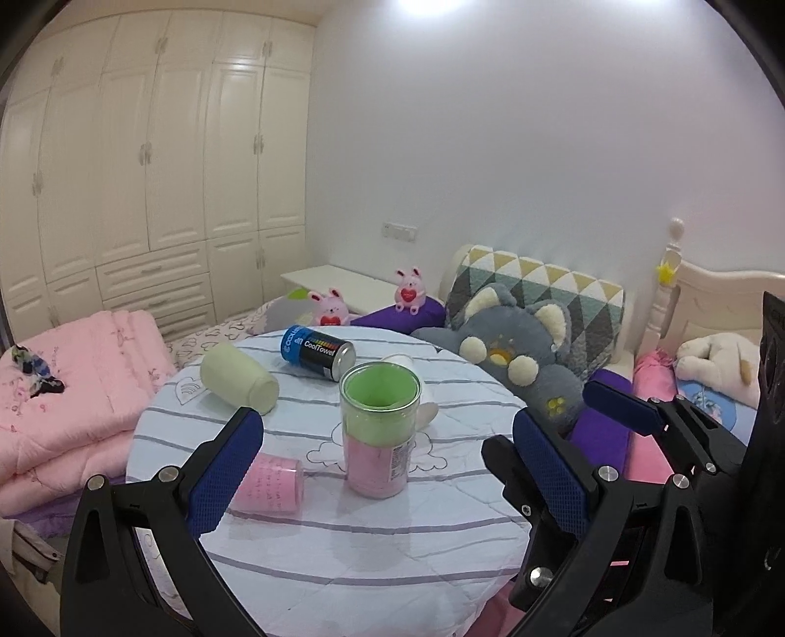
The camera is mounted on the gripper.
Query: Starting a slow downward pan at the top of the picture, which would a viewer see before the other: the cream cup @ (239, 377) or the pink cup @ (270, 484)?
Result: The cream cup.
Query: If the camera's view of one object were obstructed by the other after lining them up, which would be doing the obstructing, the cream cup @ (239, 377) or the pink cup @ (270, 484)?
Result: The pink cup.
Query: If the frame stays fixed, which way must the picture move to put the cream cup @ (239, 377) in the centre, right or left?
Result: Right.
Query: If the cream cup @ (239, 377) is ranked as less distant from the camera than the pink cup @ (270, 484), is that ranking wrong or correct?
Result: Wrong.
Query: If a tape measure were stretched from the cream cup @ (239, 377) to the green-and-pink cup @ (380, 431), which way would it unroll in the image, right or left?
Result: Right.
